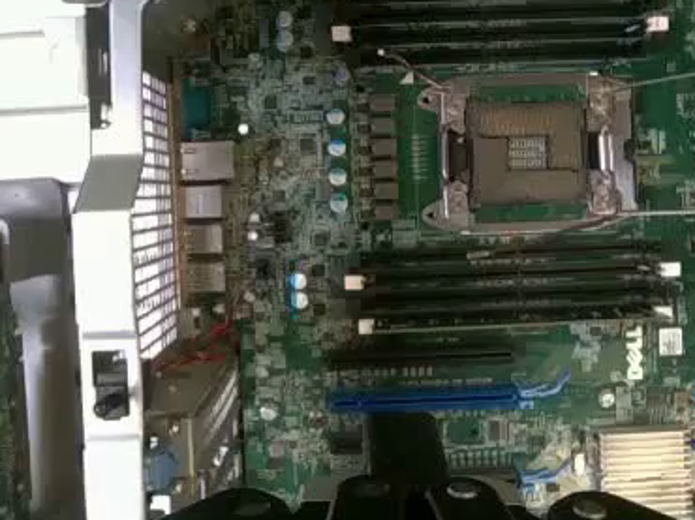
Question: Not the length, the width: how wide is the CPU socket in meters?
Answer: approximately 0.086 m

Question: I'd like to know the distance between the CPU socket at <530, 166> and the green motherboard at <348, 152>. Use meters.
Answer: approximately 0.087 m

Question: Distance of the CPU socket from the lens in meters?
Answer: approximately 0.354 m

